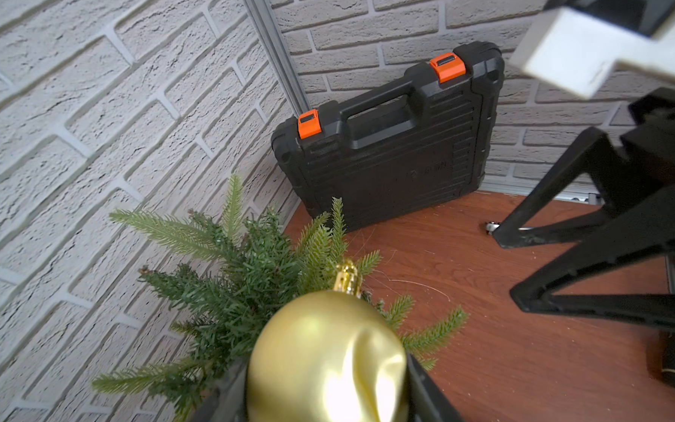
Q1. Say the depth of pixel (x=563, y=128). Give it in cm.
A1. 52.1 cm

Q2. How much more remote from the camera is pixel (x=606, y=401) than pixel (x=186, y=234)? Give it in cm.
A2. 12.5 cm

Q3. I'm trying to figure out if the satin gold ornament near (x=315, y=350) or pixel (x=574, y=57) is closer to the camera. Which? Don't guess: give "can't see it" if it isn't shown.
A3. the satin gold ornament near (x=315, y=350)

